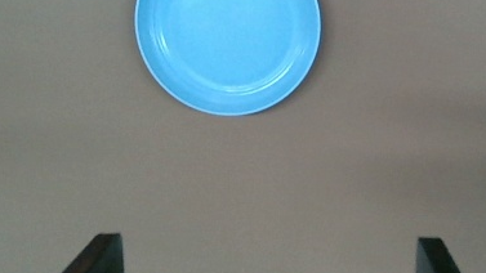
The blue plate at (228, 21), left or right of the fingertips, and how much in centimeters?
left: 7.2 cm

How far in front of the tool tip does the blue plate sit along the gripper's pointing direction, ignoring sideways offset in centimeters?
39.8 cm

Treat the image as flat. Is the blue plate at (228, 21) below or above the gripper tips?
above

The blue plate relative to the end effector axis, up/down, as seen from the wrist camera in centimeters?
up: 6.6 cm

